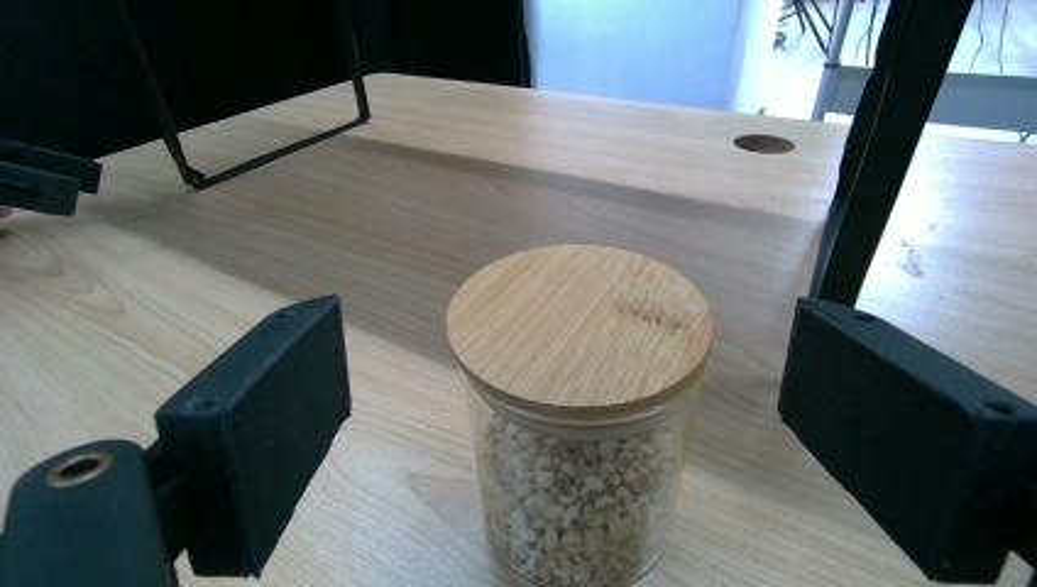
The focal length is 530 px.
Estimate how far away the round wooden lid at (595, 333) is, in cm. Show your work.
Physical size ≈ 6.3 cm
Edges: (448, 333), (710, 333)
Size in the image = 710 - 448 = 262 px
Distance = focal length × physical size / size in the image = 530 × 6.3 / 262 = 12.7 cm
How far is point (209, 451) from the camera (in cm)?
6.1
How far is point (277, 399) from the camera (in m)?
0.07
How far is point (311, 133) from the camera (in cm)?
54.3
